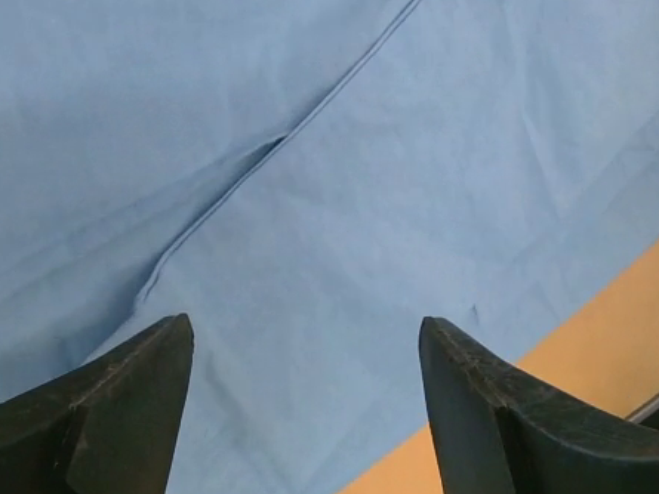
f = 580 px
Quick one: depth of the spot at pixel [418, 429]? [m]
approximately 0.325 m
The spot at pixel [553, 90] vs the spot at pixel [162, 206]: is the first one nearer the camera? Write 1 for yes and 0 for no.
0
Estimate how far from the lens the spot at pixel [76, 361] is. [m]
approximately 0.212 m
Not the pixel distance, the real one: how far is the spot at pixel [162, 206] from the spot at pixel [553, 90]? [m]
approximately 0.225 m
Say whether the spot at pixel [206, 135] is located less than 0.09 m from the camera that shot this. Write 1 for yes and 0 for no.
0
